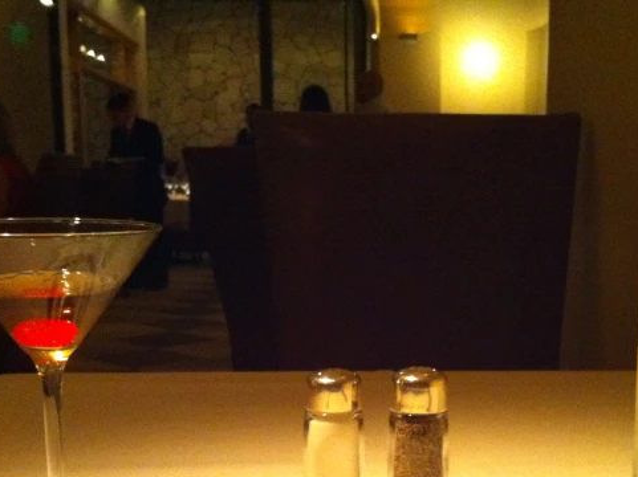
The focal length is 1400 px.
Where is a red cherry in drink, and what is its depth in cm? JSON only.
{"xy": [45, 333], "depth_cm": 65.3}
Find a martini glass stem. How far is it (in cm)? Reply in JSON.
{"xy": [55, 456], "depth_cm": 65.6}
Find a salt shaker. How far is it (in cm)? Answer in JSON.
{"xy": [332, 449], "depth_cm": 68.8}
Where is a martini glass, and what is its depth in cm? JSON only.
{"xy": [48, 330], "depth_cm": 65.3}
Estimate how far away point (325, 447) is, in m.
0.688
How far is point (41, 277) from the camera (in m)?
0.633
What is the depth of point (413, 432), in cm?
69.7
